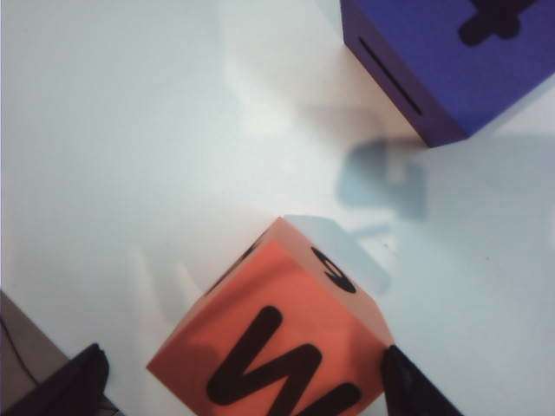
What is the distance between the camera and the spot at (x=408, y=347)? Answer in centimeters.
It's about 15.2 centimeters away.
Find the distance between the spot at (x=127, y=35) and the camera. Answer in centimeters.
15.8 centimeters, roughly.
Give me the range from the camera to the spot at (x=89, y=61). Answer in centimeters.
It's 16.2 centimeters away.
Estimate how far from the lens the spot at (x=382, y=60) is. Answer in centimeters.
Close to 11.2 centimeters.
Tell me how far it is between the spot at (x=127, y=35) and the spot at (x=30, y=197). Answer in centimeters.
Around 8.2 centimeters, point to point.
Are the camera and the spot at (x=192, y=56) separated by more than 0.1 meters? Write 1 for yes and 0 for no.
1
